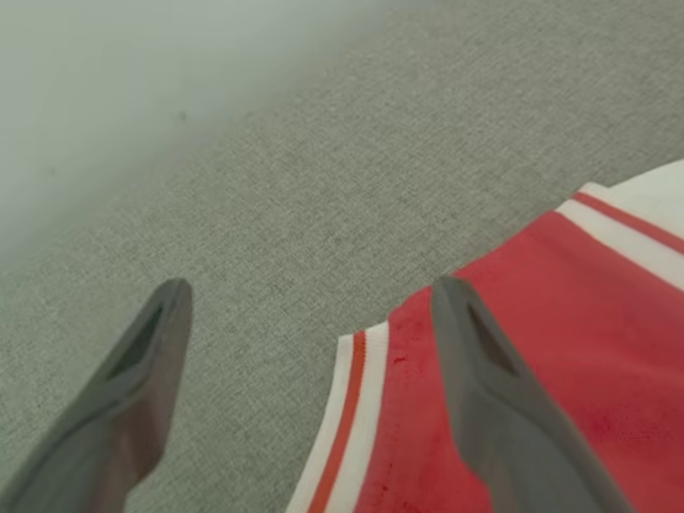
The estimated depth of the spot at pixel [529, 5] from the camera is 291mm.
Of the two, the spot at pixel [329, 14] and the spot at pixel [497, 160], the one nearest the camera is the spot at pixel [497, 160].
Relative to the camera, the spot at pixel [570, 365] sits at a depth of 153mm.
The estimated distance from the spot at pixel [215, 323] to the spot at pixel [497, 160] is 122mm.
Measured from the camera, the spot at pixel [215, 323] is 204mm away.
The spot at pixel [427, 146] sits 242mm from the camera.
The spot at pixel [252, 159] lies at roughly 254mm from the camera.
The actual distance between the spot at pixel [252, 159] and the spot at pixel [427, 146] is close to 73mm.
